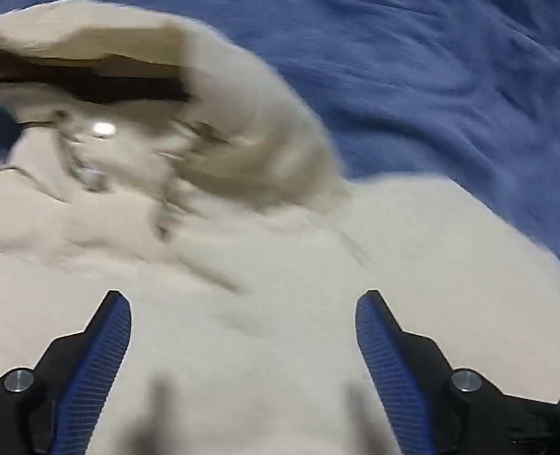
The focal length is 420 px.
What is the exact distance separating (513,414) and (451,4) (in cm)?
59.1

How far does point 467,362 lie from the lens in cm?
17.9

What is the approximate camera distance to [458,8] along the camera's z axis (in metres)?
0.488

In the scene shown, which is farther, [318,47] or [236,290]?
[318,47]

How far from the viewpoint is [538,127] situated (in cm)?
39.9

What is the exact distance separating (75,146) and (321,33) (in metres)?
0.358

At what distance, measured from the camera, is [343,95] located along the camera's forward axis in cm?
37.2

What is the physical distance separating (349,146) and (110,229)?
0.700ft

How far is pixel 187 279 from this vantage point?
0.231 m

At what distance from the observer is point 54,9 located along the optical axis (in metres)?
0.241

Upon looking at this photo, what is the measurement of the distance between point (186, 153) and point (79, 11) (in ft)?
0.449

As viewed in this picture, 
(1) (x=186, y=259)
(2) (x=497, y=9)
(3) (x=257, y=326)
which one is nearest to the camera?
(3) (x=257, y=326)

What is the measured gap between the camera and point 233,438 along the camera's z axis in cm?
14.6

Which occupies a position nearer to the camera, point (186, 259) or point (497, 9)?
point (186, 259)

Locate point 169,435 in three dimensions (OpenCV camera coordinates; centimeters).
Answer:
(-4.1, 8.0, 14.1)

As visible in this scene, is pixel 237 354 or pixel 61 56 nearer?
pixel 237 354

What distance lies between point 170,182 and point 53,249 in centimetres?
8.6

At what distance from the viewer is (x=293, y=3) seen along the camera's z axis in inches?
19.60

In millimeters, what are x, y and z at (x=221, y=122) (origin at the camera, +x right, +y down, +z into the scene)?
(-32, -58, 222)

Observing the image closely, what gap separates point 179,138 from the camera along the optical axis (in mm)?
242

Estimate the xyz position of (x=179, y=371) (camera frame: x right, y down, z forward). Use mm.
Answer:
(-41, 61, 163)

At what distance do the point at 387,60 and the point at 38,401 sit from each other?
0.475 m

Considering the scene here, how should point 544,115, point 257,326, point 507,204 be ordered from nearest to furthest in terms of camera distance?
point 257,326
point 507,204
point 544,115
